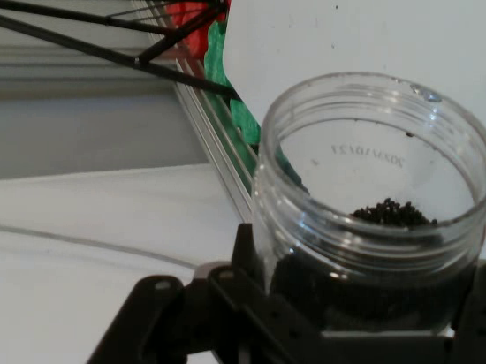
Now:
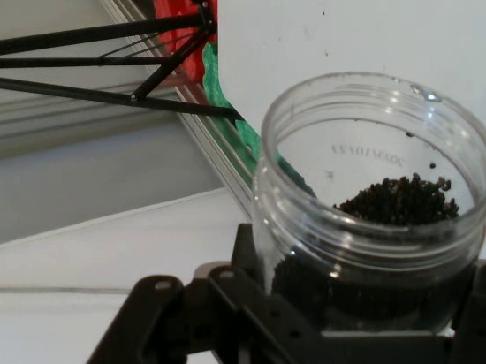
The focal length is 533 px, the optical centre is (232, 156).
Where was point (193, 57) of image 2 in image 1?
[198, 33]
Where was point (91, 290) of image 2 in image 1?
[68, 239]
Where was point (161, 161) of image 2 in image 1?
[152, 128]
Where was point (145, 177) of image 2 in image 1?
[134, 141]
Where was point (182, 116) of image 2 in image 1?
[177, 88]
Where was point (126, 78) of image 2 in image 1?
[129, 42]
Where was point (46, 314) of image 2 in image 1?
[22, 255]
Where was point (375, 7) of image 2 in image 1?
[386, 8]
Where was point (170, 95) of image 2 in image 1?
[170, 67]
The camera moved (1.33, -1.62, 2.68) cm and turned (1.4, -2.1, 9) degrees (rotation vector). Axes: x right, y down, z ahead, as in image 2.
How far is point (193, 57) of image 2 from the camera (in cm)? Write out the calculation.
Same point in image 1: (198, 33)
Lens distortion: small
With the camera's turn undone = (198, 33) rotated by (-1.4, 2.1, -9) degrees = (200, 52)
Shift in x = 200 − 193 = 7 px, too small to triangulate
Depth ≈ 105.7 cm
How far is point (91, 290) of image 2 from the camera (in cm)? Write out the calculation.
Same point in image 1: (68, 239)
Lens distortion: small
With the camera's turn undone = (68, 239) rotated by (-1.4, 2.1, -9) degrees = (104, 274)
Shift in y = 274 − 290 = -16 px
Pixels from centre = 274 − 156 = 118 px
Depth = (focal length × move down − pixels from centre × move ahead) / shift = (533 × (-1.62) − 118 × 2.68) / (-16) = (-863.46 − 316.24) / (-16) = -1179.7 / (-16) = 73.7 cm
